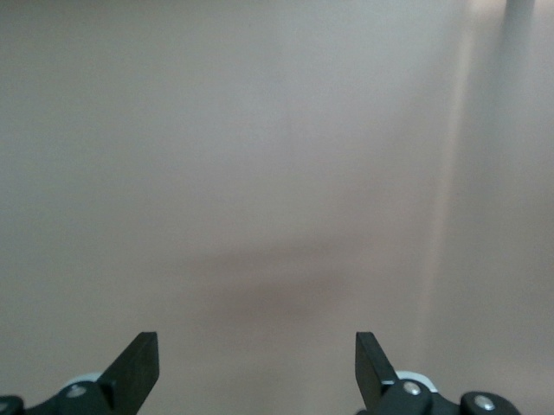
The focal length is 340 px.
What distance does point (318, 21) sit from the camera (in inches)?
20.63

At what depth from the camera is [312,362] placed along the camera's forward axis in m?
0.62

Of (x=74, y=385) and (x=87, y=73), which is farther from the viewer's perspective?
(x=87, y=73)

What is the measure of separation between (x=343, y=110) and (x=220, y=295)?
0.38 m

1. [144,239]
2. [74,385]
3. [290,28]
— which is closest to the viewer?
[74,385]

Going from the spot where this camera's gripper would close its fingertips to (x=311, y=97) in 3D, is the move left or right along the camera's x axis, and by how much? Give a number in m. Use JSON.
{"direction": "right", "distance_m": 0.062}

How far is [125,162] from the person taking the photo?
559 mm

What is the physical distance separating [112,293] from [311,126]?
453mm

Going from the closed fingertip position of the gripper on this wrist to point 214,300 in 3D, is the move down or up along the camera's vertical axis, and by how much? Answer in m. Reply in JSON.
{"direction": "down", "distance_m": 0.098}

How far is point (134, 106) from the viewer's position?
54.3 cm

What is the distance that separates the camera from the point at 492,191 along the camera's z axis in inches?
22.74

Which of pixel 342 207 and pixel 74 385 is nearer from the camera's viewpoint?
pixel 74 385

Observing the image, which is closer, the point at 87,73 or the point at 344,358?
the point at 87,73

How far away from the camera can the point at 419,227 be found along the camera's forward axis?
0.59 metres

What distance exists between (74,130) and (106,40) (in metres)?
0.15

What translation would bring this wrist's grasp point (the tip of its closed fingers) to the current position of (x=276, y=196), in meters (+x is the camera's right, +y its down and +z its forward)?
(0.005, -0.087, 0.410)

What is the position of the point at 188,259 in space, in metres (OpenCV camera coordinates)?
(-0.160, 0.085, 0.588)

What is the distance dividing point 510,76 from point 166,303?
2.295 ft

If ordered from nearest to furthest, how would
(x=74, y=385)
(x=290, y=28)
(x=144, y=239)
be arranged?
(x=74, y=385) → (x=290, y=28) → (x=144, y=239)

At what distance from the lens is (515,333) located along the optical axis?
2.036 ft

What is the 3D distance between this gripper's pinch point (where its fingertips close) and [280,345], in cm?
49.0

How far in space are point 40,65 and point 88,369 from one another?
0.53m

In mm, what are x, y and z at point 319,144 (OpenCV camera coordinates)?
(67, -111, 559)

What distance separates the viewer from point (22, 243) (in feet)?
1.87

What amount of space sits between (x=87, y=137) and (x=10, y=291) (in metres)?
0.31

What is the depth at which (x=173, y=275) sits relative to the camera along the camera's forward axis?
0.59 meters

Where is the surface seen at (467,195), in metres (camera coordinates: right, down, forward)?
(0.326, -0.027, 0.578)
